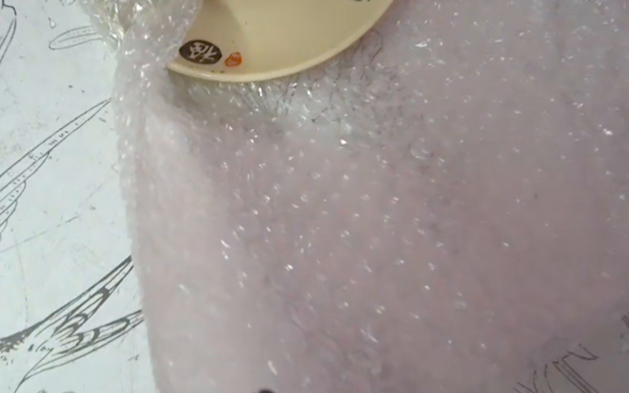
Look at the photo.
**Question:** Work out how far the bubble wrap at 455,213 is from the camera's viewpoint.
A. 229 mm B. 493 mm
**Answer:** A. 229 mm

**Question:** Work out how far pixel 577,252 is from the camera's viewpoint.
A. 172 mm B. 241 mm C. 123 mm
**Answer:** B. 241 mm

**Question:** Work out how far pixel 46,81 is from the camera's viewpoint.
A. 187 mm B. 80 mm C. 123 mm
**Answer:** A. 187 mm

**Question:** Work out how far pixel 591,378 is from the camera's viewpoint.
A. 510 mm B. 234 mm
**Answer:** B. 234 mm

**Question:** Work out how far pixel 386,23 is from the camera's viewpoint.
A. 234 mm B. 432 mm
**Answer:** A. 234 mm

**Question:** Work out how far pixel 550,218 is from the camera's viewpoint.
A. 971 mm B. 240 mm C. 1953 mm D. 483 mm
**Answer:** B. 240 mm

